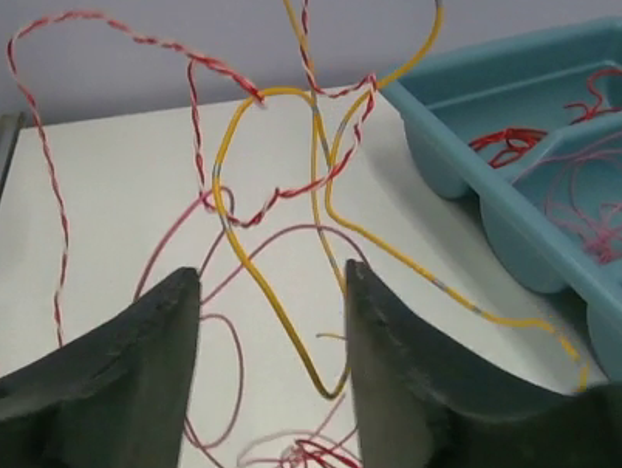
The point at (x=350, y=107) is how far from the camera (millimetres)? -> 673 millimetres.
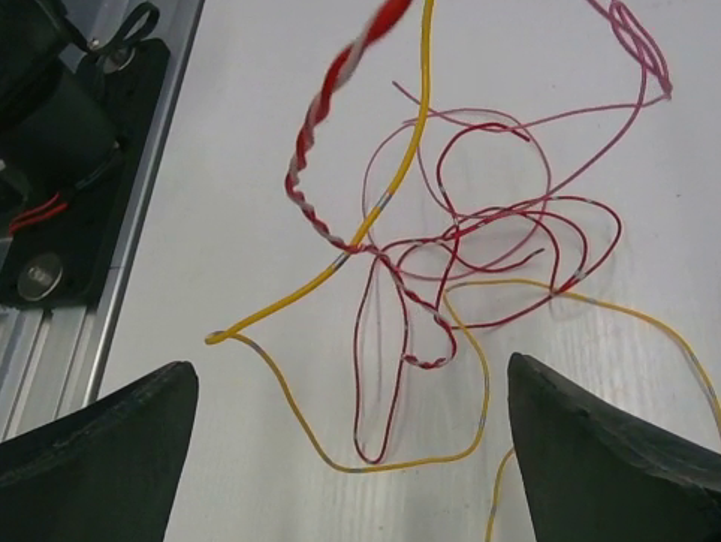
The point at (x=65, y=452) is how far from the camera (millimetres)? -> 87 millimetres.
